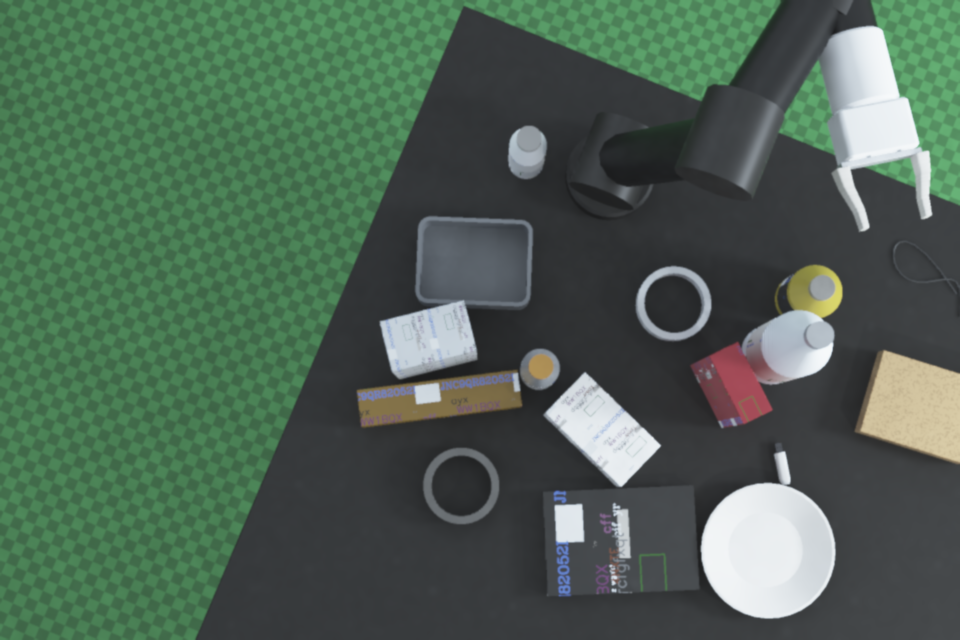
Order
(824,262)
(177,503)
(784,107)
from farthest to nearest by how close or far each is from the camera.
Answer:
(177,503), (824,262), (784,107)

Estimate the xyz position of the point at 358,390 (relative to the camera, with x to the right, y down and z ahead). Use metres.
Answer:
(-0.151, 0.088, 1.971)

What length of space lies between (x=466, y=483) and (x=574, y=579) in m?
0.181

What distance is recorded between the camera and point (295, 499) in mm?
1999

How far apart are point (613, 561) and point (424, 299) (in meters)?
0.403

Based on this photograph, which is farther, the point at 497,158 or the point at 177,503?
the point at 177,503

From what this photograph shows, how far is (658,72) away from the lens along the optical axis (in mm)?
2831

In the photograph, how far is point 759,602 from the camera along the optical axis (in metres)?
1.970

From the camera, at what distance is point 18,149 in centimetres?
282.3

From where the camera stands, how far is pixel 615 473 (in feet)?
6.336

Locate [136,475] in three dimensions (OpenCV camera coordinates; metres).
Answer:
(-0.601, 0.272, 2.769)

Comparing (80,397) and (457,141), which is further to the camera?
(80,397)

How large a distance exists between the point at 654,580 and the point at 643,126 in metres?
0.561

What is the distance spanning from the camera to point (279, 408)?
2778mm

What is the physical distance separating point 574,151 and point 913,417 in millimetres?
539

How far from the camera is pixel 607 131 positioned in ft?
6.217

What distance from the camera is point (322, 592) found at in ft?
6.523
